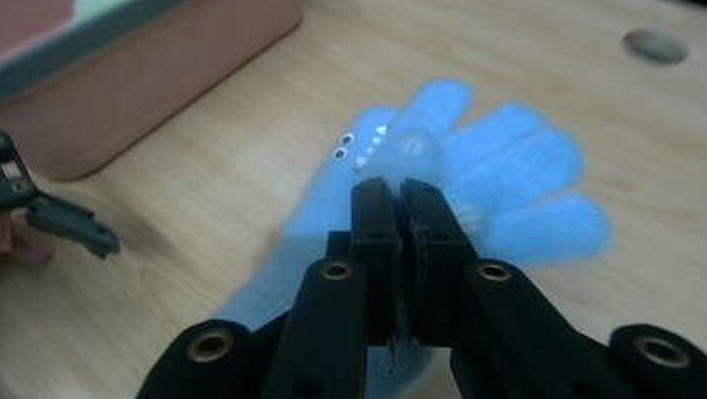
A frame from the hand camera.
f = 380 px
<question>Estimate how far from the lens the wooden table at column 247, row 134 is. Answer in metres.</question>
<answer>0.272 m</answer>
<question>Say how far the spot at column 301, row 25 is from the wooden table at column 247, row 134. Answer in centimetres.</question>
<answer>13.6 cm</answer>
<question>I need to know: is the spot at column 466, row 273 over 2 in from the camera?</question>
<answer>Yes</answer>
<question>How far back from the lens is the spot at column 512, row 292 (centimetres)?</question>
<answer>6.6 cm</answer>
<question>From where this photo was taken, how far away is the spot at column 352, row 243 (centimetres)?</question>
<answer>7.7 cm</answer>
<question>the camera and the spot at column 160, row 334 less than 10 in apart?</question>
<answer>Yes</answer>
